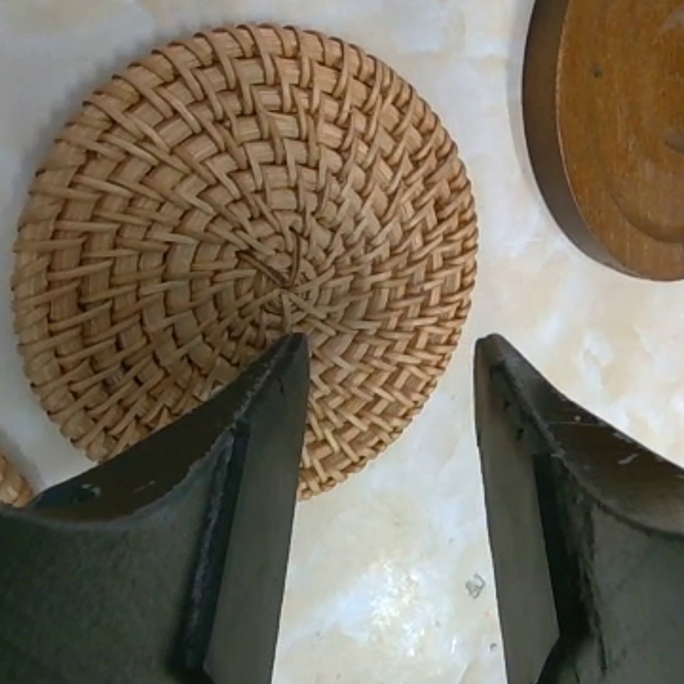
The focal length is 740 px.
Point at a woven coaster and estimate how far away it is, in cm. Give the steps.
Location: (246, 247)
Endpoints: (23, 210), (469, 294)
Apparent size = √((469 - 23)² + (294 - 210)²) = 454 px
Physical size ≈ 9.6 cm
Distance from the camera = focal length × physical size / apparent size = 740 × 9.6 / 454 = 15.6 cm
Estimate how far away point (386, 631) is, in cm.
19.2
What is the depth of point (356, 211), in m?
0.155
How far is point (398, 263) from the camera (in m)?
0.163
